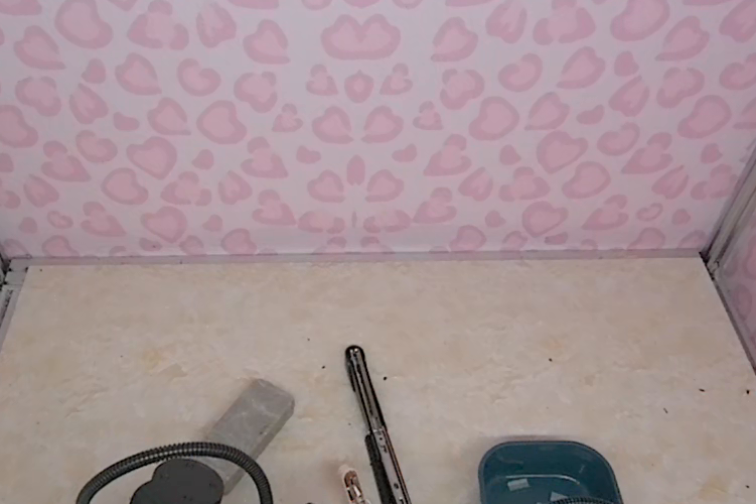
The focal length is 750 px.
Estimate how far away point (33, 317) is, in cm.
118.2
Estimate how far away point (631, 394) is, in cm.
106.7
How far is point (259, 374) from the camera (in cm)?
109.6
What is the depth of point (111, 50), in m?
0.991
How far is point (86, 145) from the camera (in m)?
1.108
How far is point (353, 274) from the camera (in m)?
1.217
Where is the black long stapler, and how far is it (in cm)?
(392, 481), 94.8 cm
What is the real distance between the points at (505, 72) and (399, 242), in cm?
32.7
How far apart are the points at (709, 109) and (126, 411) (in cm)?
92.8
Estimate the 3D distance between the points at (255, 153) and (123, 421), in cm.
43.3
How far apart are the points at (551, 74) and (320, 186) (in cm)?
36.6
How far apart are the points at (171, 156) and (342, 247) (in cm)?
32.1
